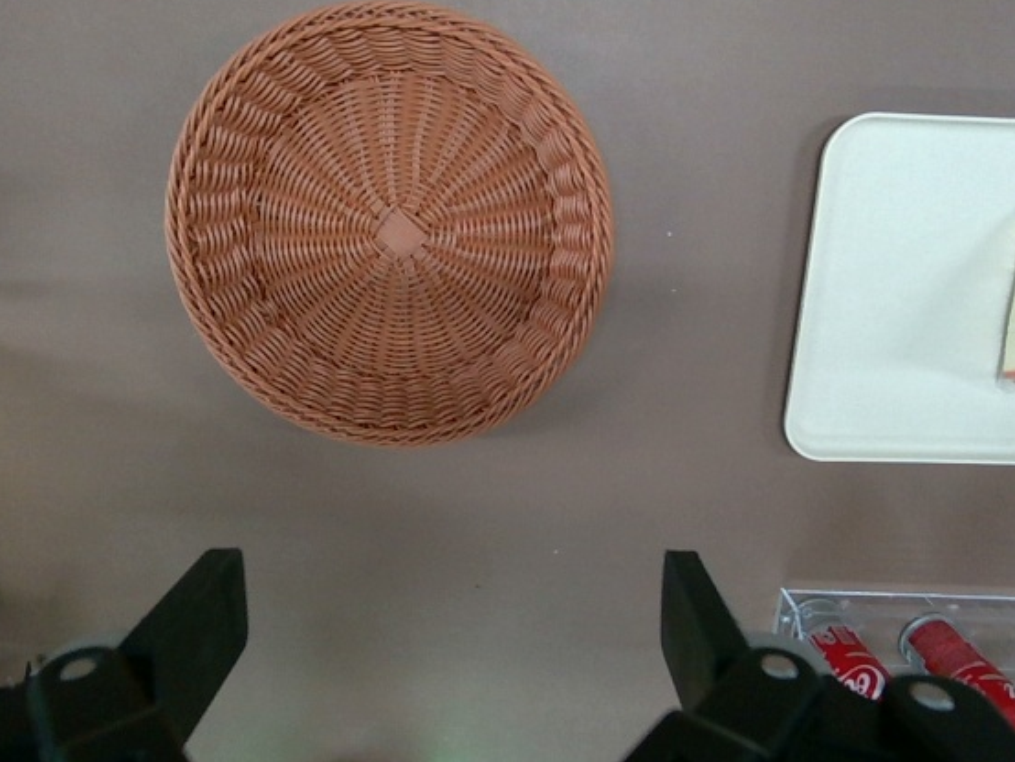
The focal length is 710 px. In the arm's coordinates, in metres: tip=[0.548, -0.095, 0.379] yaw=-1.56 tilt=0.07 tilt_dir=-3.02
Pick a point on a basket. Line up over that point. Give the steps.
Basket: pixel (391, 222)
Going straight down, the gripper lands at: (488, 289)
Gap right in the image: about -0.068 m
Gap up in the image: about 0.050 m
Image right, in the arm's axes = (cos(yaw), sin(yaw)) = (cos(-1.56), sin(-1.56)) = (0.011, -1.000)
Image up, in the arm's axes = (-sin(yaw), cos(yaw)) = (1.000, 0.011)
Move = gap right * image right + gap up * image up = -0.068 * (0.011, -1.000) + 0.050 * (1.000, 0.011) = (0.049, 0.069) m
Goal = tip + move = (0.548, -0.095) + (0.049, 0.069) = (0.597, -0.026) m
Length of the move = sqrt(0.049^2 + 0.069^2) = 0.085 m
Lined up before moving (within 0.02 m)? 0.085 >= 0.02, so no
